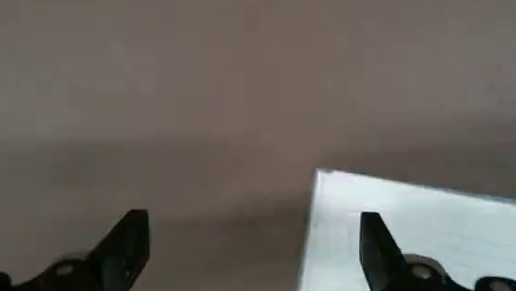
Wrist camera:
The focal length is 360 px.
> How far must the arm move sideways so the gripper is aligned with the notebook?
Looks like 13.0 centimetres to the right.
> What's the depth to the notebook?
21.2 centimetres from the camera.
